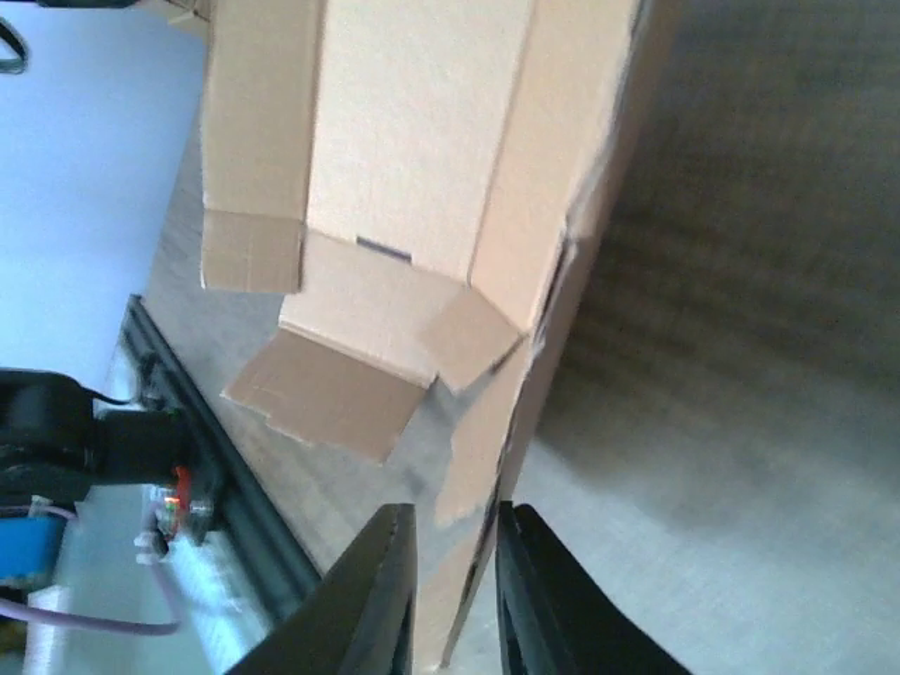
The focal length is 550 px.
[request] Would lining up on the box at (416,161) mean heading right?
A. Yes
B. No
[reply] B. No
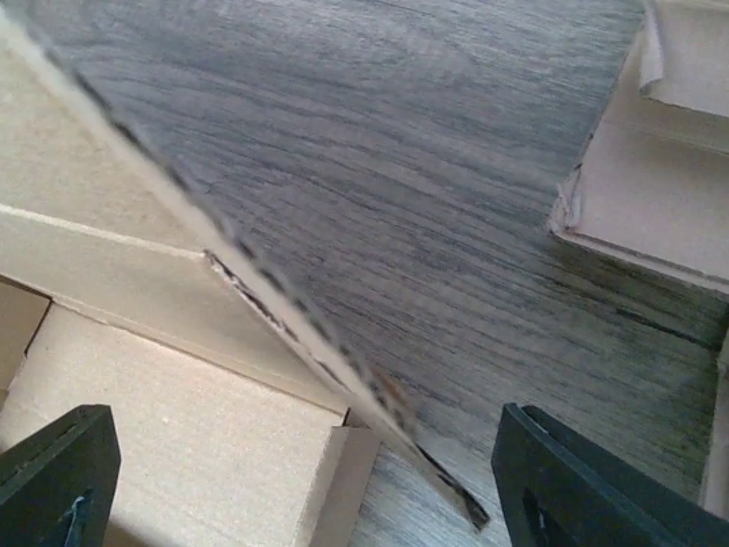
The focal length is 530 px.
[request] Would lining up on the box at (687,63) mean heading right?
A. Yes
B. No
[reply] A. Yes
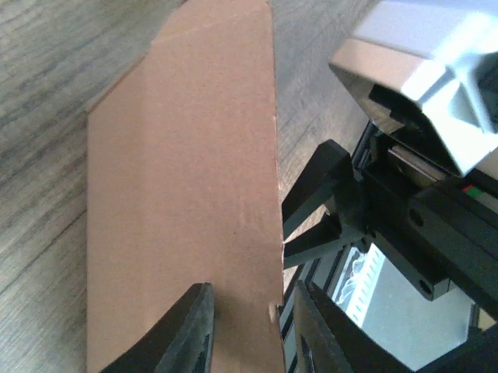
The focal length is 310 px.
[request] Would lining up on the paper box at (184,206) mean heading right?
A. No
B. Yes
[reply] A. No
